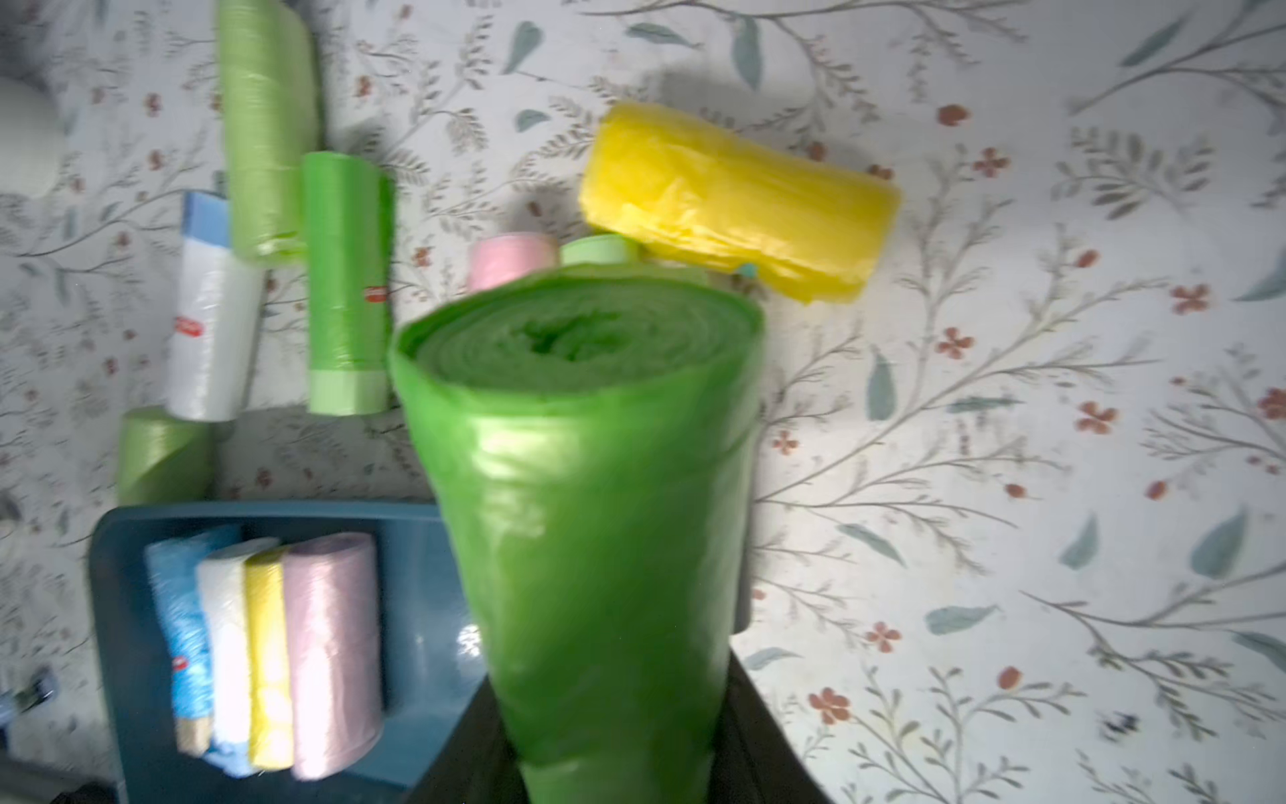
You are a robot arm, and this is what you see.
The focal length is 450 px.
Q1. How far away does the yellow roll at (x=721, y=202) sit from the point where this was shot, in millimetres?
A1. approx. 194 mm

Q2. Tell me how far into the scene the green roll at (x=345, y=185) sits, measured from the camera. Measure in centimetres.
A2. approx. 26.5 cm

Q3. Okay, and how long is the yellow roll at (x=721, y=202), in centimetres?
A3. approx. 13.0 cm

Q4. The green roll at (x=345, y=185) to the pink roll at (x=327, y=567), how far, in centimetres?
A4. approx. 21.5 cm

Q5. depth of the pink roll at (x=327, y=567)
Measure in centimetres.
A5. approx. 27.8 cm

